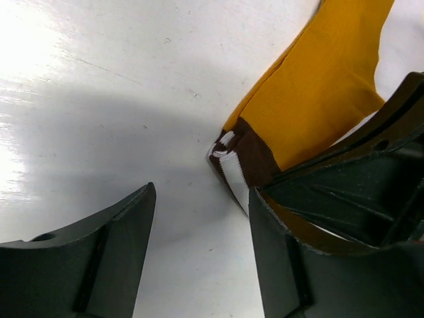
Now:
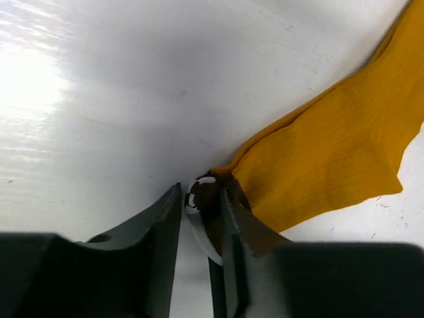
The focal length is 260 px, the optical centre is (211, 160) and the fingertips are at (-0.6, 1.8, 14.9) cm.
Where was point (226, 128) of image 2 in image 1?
[218, 80]
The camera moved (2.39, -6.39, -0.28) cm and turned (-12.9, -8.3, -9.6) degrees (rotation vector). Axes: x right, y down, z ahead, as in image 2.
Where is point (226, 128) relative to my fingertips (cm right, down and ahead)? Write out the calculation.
Same point in image 1: (218, 80)
Lens distortion: small
Corrected for the turn = (218, 80) rotated by (12.9, 8.3, 9.6) degrees = (279, 14)
Shift in y = 14 - 128 = -114 px
Pixels from centre = 14 - 160 = -146 px
Depth = (focal length * move down - pixels from centre * move ahead) / shift = (260 * (-6.39) - (-146) * (-0.28)) / (-114) = (-1661.4 - 40.88) / (-114) = -1702.28 / (-114) = 14.9 cm
Right of the camera = (x - centre x) * depth / focal length = (226 - 211) * 14.9 / 260 = 0.9 cm
Down from the camera = (y - centre y) * depth / focal length = (128 - 160) * 14.9 / 260 = -1.8 cm
Offset = (right, down, depth) - fingertips = (0.9, -1.8, 14.9) - (-0.6, 1.8, 14.9) = (1.5, -3.6, 0.0) cm
Between the fingers? no
